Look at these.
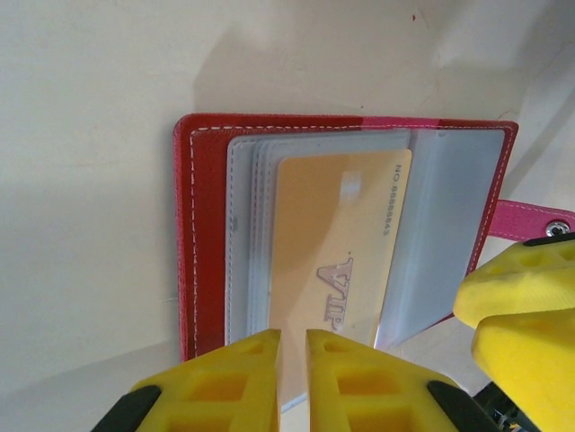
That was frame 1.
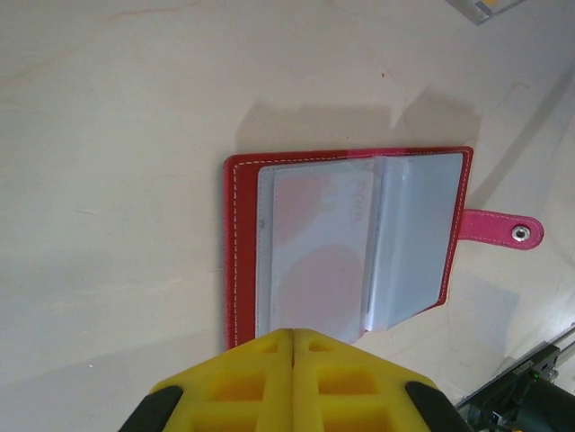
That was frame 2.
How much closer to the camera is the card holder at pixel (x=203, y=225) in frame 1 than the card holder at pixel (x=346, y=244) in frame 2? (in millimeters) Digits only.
77

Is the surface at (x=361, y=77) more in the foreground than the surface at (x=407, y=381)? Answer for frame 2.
No.

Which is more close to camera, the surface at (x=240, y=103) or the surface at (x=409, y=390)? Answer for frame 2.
surface at (x=409, y=390)

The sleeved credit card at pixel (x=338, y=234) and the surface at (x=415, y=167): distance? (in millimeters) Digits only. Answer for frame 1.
43

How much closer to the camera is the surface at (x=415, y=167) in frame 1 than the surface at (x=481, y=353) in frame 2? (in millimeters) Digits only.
188

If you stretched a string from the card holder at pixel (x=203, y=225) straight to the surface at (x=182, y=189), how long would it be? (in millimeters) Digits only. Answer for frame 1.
11

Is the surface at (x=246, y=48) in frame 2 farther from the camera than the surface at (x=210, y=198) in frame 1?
Yes.

